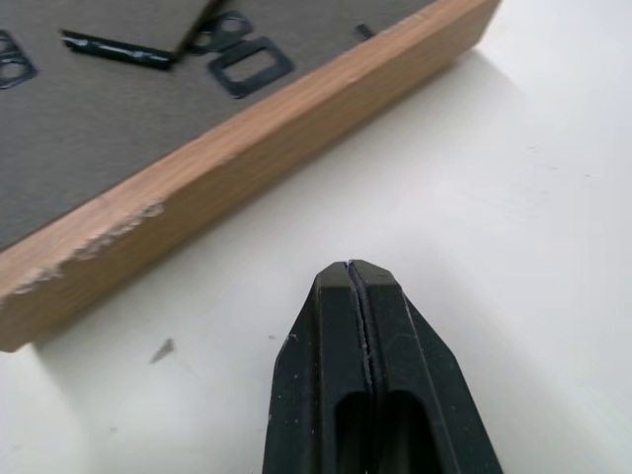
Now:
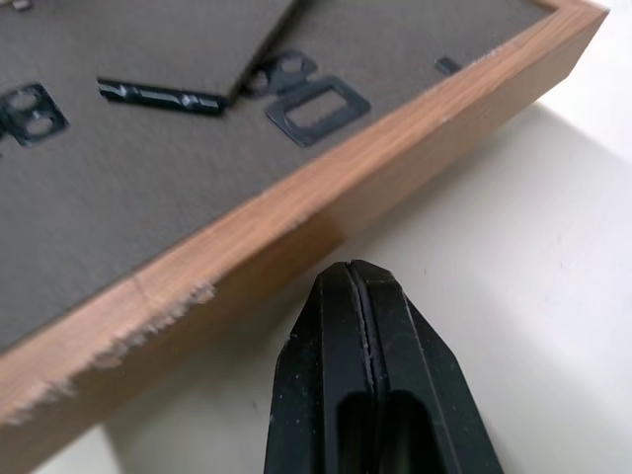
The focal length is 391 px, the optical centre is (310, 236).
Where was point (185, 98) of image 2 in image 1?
moved
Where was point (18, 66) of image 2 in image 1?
out of view
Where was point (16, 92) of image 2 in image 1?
out of view
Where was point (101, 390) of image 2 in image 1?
on the gripper
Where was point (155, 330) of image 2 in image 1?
on the gripper
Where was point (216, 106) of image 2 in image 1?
moved
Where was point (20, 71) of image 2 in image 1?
out of view
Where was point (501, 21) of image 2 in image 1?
out of view
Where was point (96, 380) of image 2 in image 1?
on the gripper
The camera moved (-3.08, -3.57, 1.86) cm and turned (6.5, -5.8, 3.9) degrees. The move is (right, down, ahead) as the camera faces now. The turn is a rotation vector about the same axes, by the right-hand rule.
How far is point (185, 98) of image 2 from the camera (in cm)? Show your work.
Same point in image 1: it moved, so can't triangulate
Depth ≈ 10.0 cm
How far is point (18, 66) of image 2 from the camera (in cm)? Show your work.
Same point in image 1: out of view, so can't triangulate
Depth ≈ 11.6 cm
